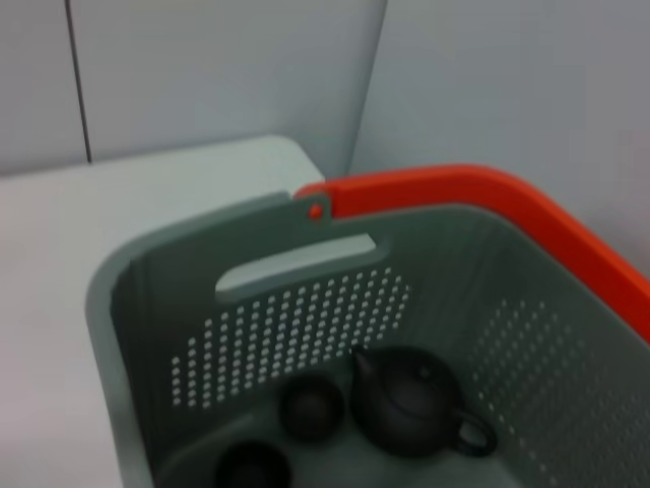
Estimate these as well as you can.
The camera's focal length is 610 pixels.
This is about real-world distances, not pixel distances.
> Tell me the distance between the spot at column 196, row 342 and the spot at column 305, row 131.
Approximately 41.7 centimeters
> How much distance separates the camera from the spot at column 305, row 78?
Approximately 67.2 centimeters
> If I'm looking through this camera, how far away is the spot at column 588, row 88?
Approximately 40.4 centimeters
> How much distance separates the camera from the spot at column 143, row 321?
Approximately 30.7 centimeters
